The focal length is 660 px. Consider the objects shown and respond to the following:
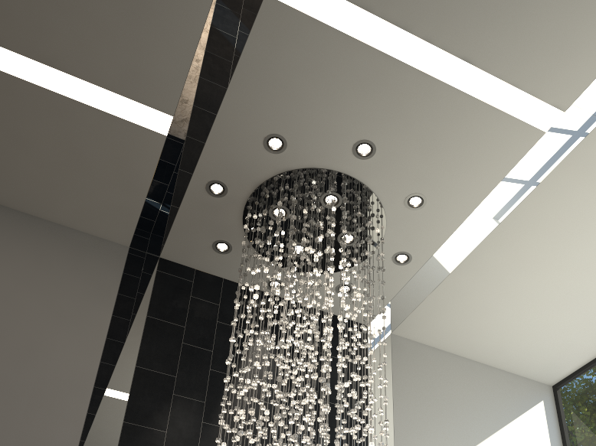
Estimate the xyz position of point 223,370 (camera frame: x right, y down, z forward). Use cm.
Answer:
(-70, 135, 603)

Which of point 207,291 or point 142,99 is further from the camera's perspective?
point 207,291

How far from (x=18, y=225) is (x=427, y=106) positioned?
371 cm

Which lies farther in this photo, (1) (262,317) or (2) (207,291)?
(2) (207,291)

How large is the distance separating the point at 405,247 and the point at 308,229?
0.94 metres

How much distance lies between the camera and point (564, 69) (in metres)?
5.02

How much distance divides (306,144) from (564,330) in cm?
364

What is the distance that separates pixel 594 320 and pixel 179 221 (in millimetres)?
4407

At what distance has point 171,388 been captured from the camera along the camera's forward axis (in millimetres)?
5684

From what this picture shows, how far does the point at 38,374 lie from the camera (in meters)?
5.28

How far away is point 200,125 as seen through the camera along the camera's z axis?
553 centimetres

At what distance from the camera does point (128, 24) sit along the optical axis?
499 centimetres

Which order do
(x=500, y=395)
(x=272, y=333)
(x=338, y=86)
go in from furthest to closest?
(x=500, y=395) → (x=272, y=333) → (x=338, y=86)

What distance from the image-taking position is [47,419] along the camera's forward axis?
505 centimetres

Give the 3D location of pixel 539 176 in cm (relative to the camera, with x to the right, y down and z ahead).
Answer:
(200, -37, 567)

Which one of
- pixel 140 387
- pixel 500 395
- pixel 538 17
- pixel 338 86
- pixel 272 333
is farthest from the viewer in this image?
pixel 500 395

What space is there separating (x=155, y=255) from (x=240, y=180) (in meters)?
1.43

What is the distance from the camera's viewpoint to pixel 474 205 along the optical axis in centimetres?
593

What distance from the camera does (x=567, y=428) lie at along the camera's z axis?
736cm

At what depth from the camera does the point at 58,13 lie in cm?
497

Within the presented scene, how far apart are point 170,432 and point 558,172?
3.89m

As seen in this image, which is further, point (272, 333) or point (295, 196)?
point (272, 333)

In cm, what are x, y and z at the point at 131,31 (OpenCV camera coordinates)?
(-115, -128, 503)
